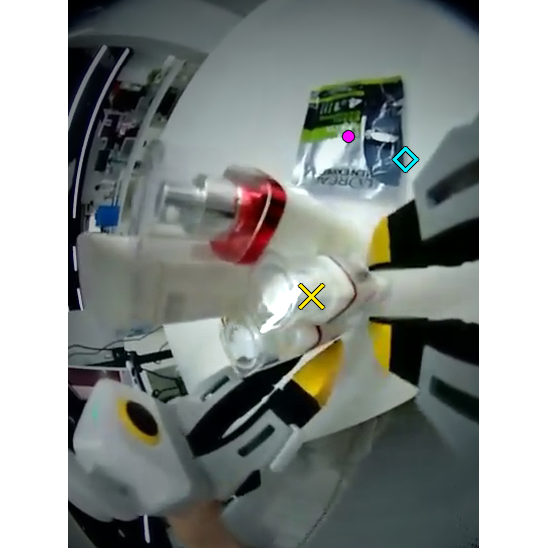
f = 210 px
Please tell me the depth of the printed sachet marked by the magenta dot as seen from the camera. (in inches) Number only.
6.4
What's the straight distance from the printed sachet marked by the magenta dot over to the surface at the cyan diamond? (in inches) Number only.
2.4
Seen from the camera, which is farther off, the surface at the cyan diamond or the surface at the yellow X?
surface at the cyan diamond
